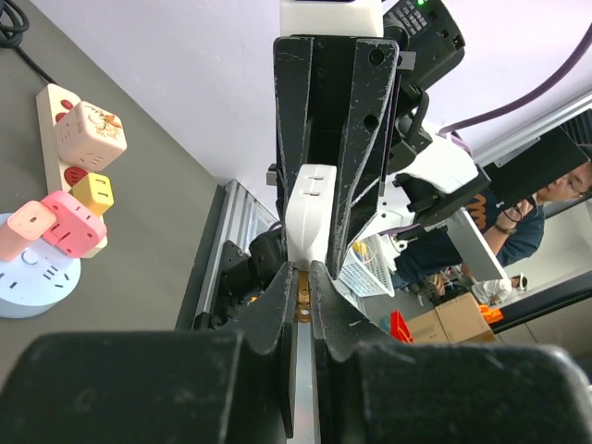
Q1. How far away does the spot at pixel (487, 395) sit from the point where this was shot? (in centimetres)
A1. 3.1 centimetres

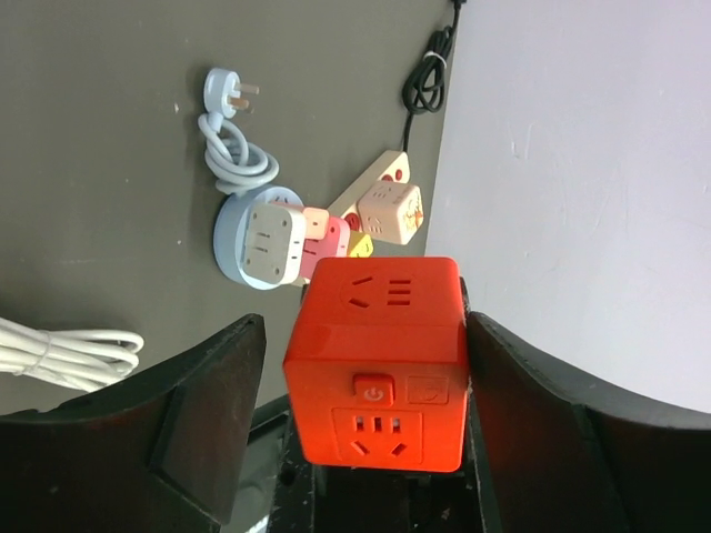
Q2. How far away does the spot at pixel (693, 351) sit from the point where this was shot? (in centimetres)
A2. 63.9 centimetres

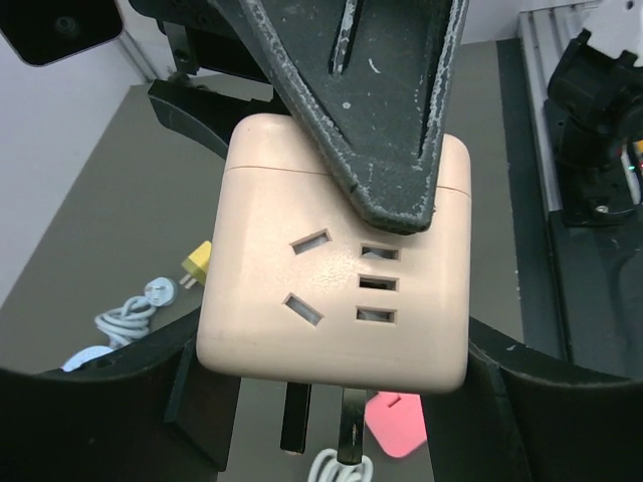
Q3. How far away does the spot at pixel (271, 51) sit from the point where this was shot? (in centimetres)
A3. 7.8 centimetres

